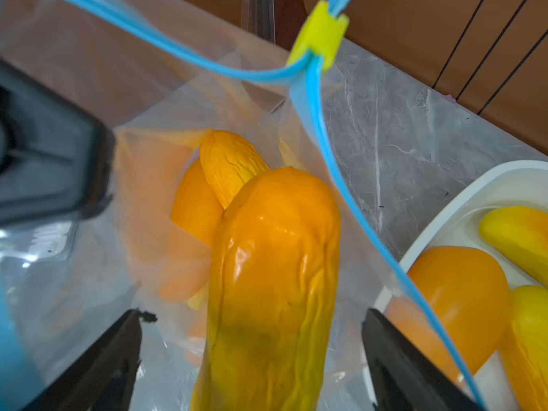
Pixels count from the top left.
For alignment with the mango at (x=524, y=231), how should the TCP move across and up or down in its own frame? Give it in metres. right by 0.266; down by 0.077
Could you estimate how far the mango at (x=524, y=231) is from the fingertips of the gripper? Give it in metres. 0.314
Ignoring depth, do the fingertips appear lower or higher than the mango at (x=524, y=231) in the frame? lower
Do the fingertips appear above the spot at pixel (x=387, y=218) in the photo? no
